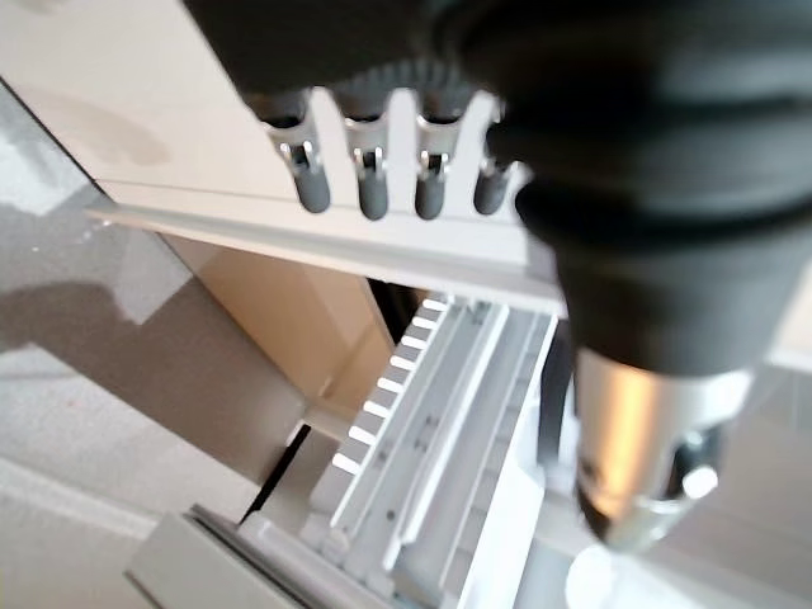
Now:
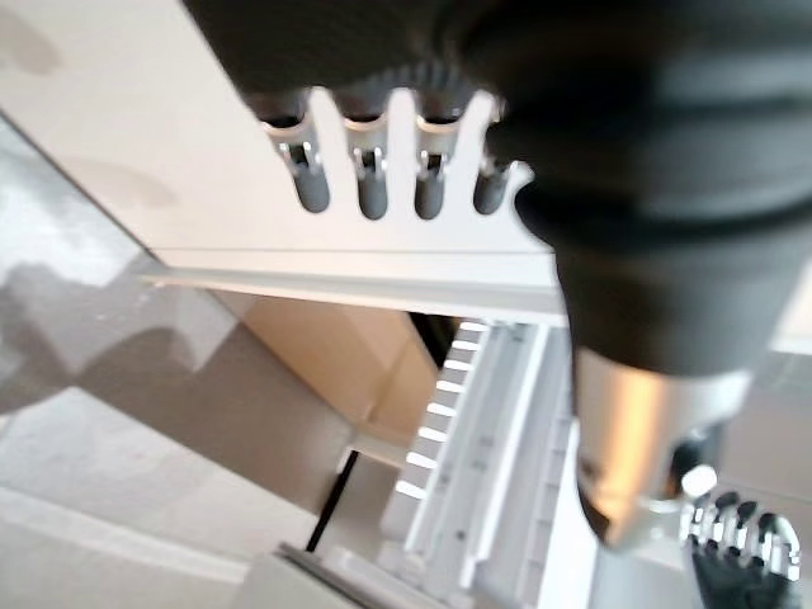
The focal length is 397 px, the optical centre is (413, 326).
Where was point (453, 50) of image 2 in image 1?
on the gripper
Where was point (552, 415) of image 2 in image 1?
[502, 401]
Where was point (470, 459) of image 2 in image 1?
[411, 438]
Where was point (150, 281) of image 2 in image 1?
[98, 217]
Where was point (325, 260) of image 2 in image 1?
[285, 213]
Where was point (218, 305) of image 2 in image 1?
[171, 254]
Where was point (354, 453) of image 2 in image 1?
[306, 427]
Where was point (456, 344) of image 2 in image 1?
[415, 321]
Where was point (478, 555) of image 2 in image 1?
[406, 537]
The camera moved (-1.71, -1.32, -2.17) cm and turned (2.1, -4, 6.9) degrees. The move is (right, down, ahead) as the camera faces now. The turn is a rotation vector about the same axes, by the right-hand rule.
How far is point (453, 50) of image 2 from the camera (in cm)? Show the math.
Same point in image 1: it moves with the camera, so can't triangulate
Depth by eye ≈ 6.0 cm
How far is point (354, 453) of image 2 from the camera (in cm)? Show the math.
Same point in image 1: (306, 427)
Lens distortion: small
Corrected for the turn = (306, 427) rotated by (-2.1, 4, -6.9) degrees = (348, 451)
Disparity in x = 348 - 354 = -6 px, too small to triangulate
Depth by eye ≈ 131.6 cm
